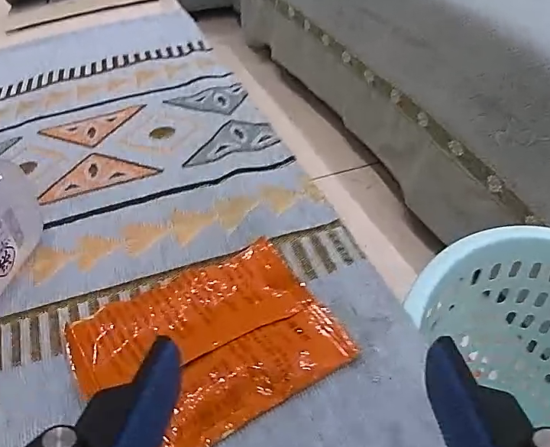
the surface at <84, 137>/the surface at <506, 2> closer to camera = surface at <84, 137>
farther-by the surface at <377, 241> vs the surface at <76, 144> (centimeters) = 48
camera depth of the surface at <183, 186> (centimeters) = 28
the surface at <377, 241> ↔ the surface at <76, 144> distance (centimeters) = 58
